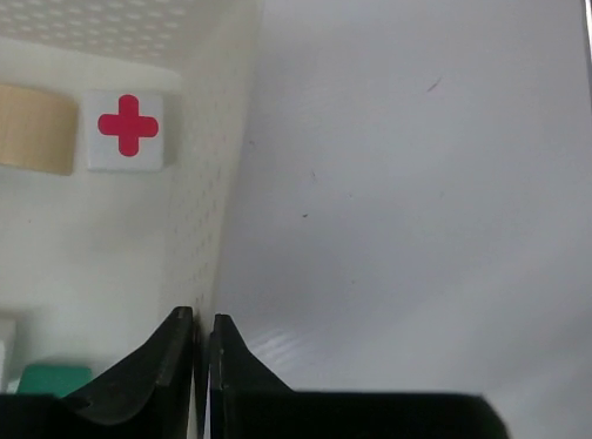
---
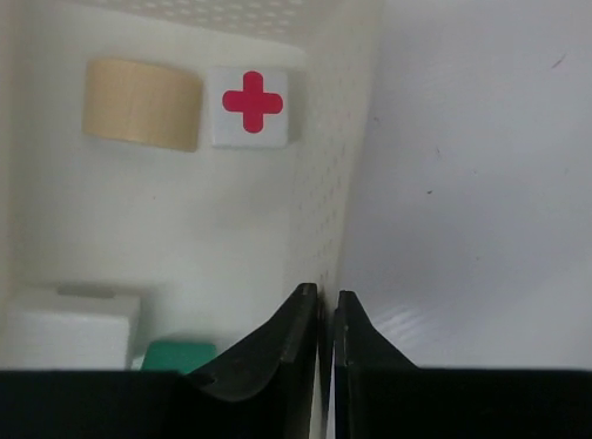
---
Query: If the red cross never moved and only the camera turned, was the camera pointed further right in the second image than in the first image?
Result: No
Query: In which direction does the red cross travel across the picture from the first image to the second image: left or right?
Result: Right
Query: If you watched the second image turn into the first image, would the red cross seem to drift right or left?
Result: Left
